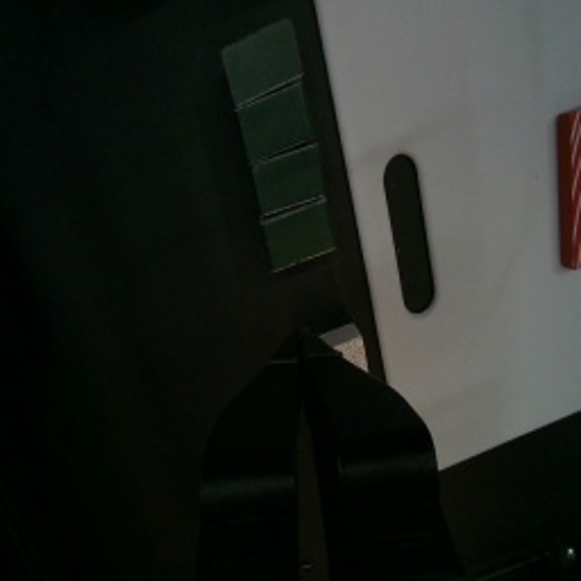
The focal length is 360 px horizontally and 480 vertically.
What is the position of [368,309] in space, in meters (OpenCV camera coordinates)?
(0.053, 0.009, 0.244)

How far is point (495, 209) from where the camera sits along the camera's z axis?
232 millimetres

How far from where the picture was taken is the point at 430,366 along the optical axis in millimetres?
254

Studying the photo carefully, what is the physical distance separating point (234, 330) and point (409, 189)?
0.444ft

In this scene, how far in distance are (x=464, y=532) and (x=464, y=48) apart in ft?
0.87

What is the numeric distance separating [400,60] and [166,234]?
0.17 meters

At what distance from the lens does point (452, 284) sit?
24.2cm

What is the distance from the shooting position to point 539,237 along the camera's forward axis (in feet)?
0.77

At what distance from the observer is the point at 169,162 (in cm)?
22.2

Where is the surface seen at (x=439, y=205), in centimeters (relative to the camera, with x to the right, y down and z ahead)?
(9.6, -4.3, 23.2)

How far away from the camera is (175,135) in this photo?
21.9 cm

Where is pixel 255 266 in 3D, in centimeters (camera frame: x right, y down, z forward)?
(-2.4, -1.3, 23.7)

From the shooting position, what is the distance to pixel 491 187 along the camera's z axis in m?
0.23

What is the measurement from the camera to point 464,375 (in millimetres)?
256

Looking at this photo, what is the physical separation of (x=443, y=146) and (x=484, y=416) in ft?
0.50

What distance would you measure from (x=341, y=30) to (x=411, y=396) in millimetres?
189

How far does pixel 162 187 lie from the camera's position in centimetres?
22.5

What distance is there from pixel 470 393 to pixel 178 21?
0.27m
